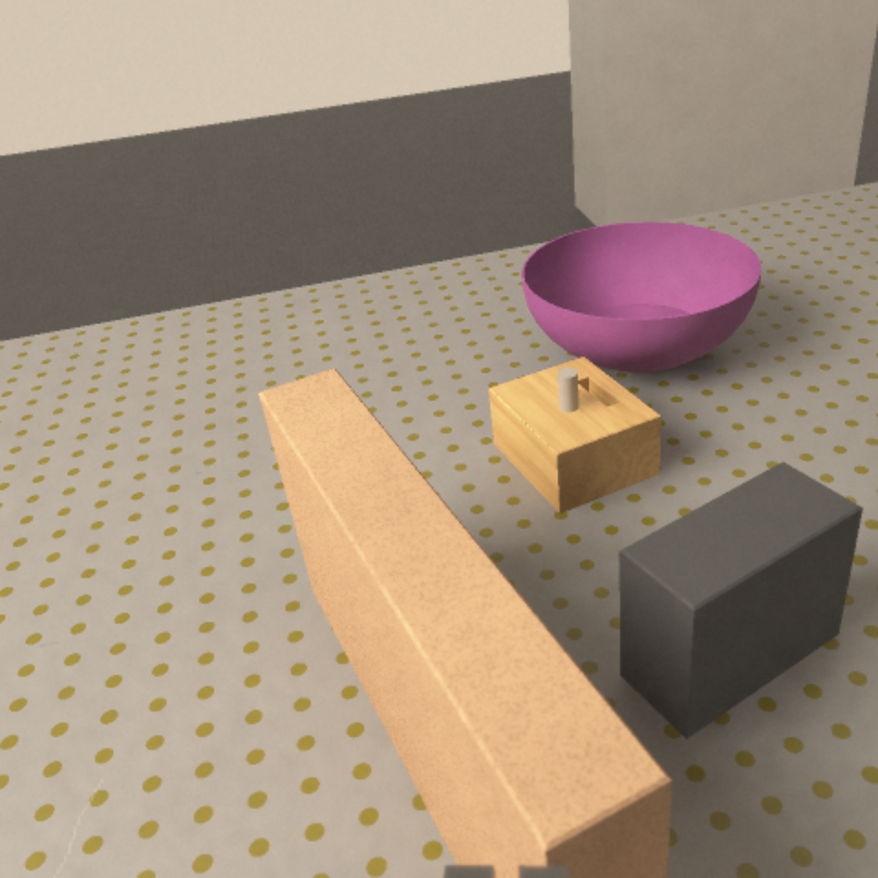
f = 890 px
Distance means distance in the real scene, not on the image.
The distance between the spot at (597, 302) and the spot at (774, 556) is 0.272 meters.
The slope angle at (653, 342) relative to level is 75°.
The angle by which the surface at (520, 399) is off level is 0°.
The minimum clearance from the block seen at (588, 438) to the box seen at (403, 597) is 0.077 meters.
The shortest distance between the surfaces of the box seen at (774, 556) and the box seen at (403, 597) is 0.049 meters.
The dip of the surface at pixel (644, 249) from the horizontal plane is 72°.
